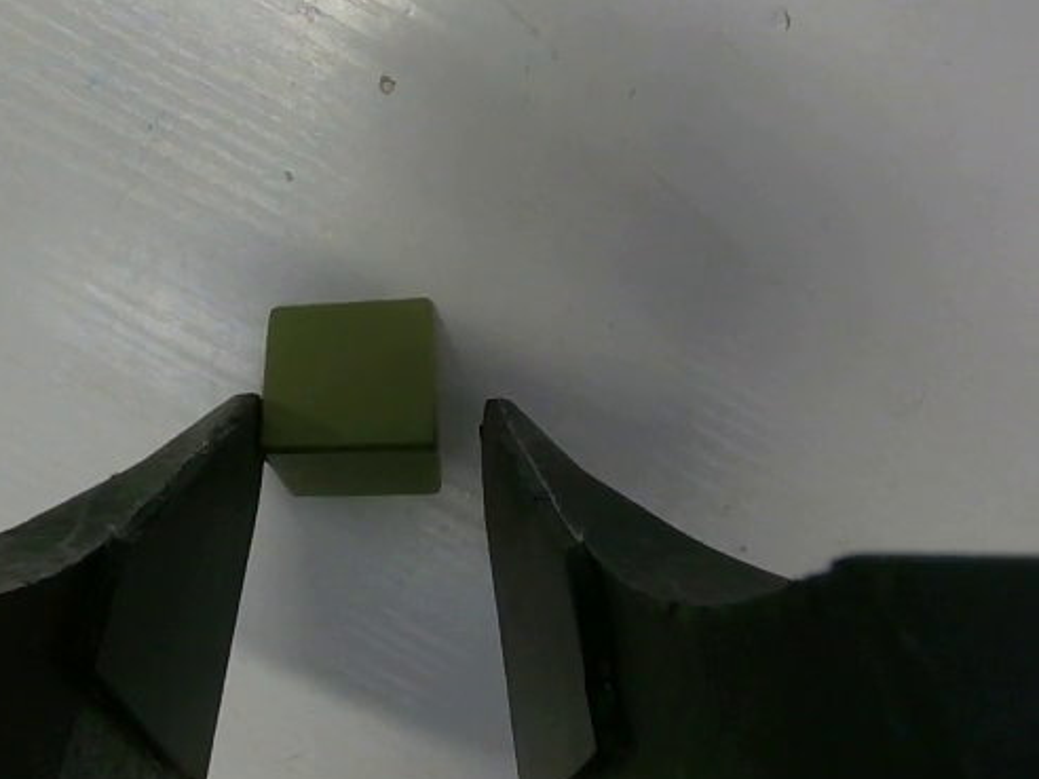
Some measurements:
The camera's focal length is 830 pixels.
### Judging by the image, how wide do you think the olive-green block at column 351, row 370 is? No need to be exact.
about 3 centimetres

